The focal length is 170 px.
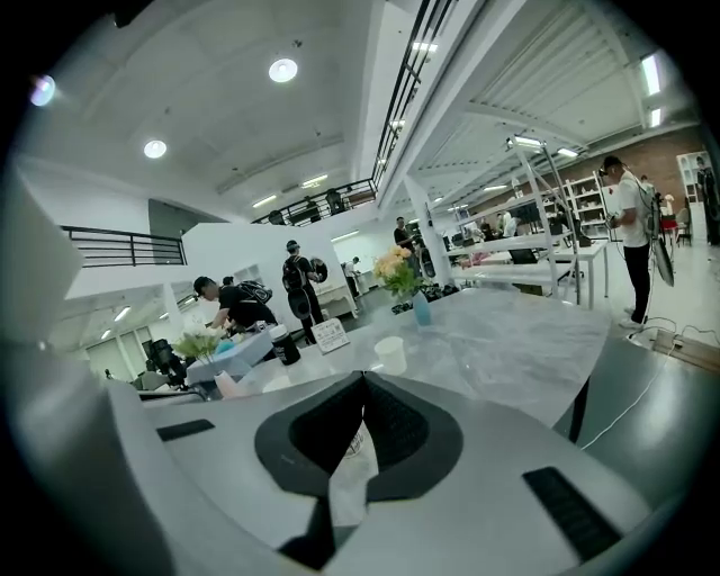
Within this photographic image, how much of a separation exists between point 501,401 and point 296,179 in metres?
6.977

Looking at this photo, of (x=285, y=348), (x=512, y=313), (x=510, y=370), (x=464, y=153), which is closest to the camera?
(x=510, y=370)

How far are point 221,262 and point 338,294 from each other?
288.1 cm

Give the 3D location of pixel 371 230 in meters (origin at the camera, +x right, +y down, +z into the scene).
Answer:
(0.253, -1.976, 5.361)

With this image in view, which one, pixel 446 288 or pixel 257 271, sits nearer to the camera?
pixel 446 288

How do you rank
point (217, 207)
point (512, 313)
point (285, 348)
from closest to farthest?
point (512, 313)
point (285, 348)
point (217, 207)

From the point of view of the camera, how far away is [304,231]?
3674mm

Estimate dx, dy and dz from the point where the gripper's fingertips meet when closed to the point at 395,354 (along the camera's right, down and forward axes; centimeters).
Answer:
(7.8, 9.4, 26.1)

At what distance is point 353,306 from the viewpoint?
143.50 inches

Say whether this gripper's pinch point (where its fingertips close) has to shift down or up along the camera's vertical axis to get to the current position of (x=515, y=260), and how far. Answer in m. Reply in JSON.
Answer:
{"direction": "up", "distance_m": 0.523}

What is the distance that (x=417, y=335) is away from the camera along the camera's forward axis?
535 millimetres

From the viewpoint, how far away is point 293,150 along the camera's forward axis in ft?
14.691

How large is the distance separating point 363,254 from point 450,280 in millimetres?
3031

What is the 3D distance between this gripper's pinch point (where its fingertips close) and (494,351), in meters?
0.381

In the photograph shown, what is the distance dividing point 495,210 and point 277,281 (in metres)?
3.920

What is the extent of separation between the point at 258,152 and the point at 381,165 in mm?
3955

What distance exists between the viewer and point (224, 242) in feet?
10.614

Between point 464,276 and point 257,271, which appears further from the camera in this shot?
point 257,271

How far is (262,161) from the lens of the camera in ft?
14.486

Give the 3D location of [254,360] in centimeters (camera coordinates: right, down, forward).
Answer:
(-85.5, 55.0, 113.9)

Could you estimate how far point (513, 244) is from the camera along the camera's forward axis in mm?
1562

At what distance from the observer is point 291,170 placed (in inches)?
196.16

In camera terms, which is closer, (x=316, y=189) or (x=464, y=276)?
(x=464, y=276)

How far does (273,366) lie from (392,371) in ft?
1.814

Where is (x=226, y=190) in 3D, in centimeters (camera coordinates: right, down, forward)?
(-497.6, -361.8, 461.5)

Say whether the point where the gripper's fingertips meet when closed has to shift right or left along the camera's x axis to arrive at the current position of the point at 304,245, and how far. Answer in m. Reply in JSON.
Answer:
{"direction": "left", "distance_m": 1.338}

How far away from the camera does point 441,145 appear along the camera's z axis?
2.269 metres
